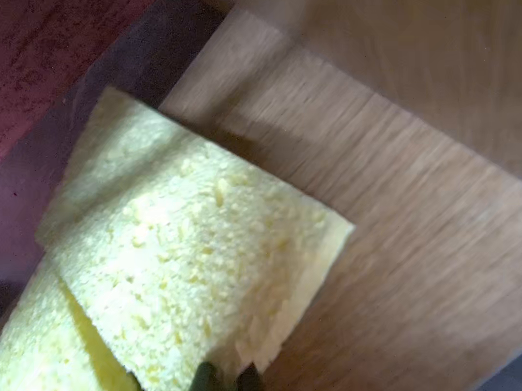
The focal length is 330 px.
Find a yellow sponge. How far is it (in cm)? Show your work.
Position in the image: (193, 251)
Opposite edges: (117, 358), (231, 154)
Span in pixels = √((231 − 117)² + (358 − 154)²) = 234 px
Actual span ≈ 7.7 cm
Distance = focal length × actual span ÷ span in pixels = 330 × 7.7 ÷ 234 = 10.9 cm
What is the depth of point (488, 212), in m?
0.089
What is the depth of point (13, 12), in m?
0.261
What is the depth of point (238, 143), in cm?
13.6
